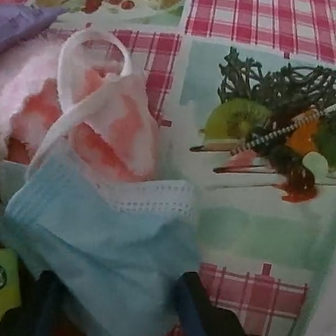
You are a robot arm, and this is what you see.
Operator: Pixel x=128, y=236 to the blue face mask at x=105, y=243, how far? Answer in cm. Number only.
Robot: 0.8
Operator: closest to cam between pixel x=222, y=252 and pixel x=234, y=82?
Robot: pixel x=222, y=252
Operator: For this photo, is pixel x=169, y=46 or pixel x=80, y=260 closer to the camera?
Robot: pixel x=80, y=260
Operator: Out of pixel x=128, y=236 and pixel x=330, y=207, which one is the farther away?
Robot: pixel x=330, y=207
